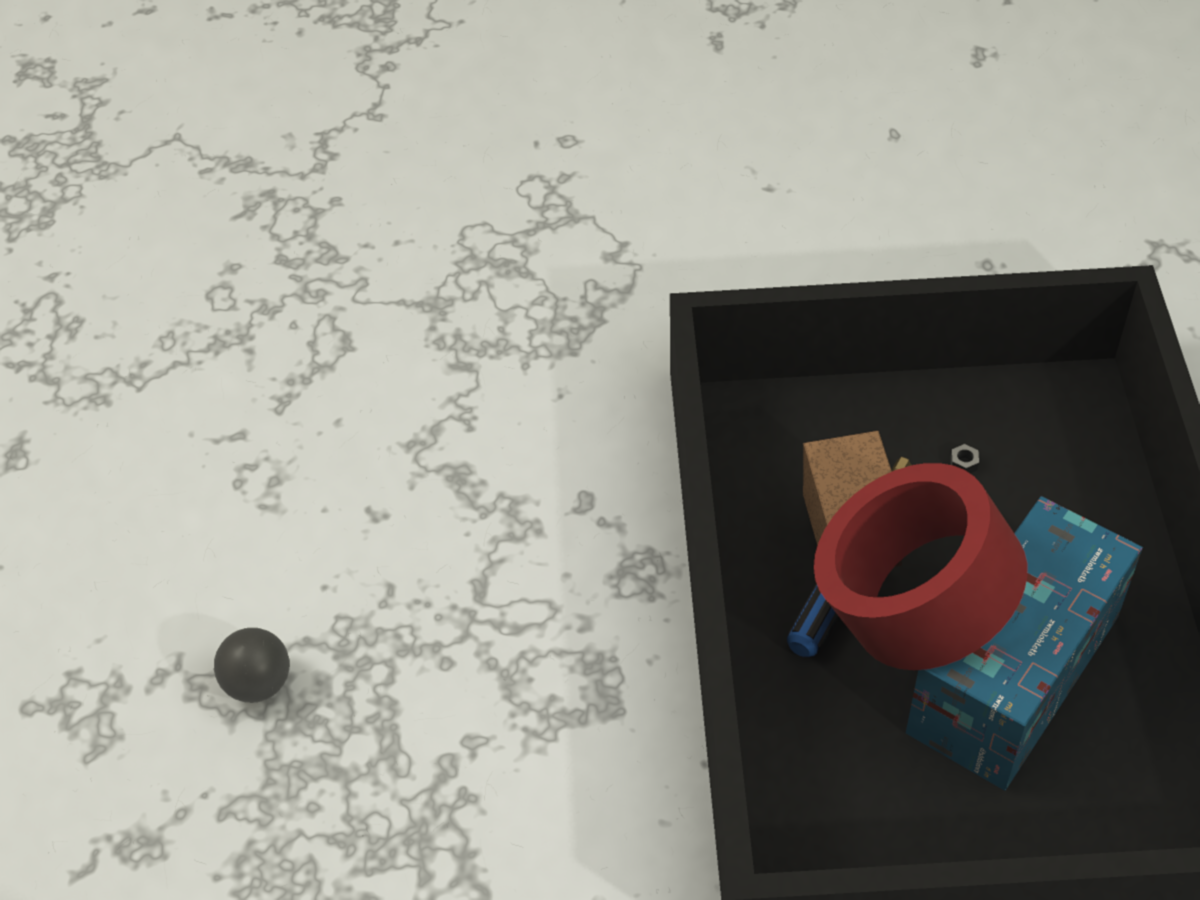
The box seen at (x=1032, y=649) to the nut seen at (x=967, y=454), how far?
7.7 inches
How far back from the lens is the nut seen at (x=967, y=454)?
43.5 inches
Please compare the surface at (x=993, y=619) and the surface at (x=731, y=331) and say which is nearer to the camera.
The surface at (x=993, y=619)
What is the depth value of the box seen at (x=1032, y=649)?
36.9 inches
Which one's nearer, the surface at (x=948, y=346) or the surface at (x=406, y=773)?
The surface at (x=406, y=773)
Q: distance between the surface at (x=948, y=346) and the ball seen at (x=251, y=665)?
18.8 inches
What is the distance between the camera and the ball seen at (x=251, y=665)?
39.0 inches
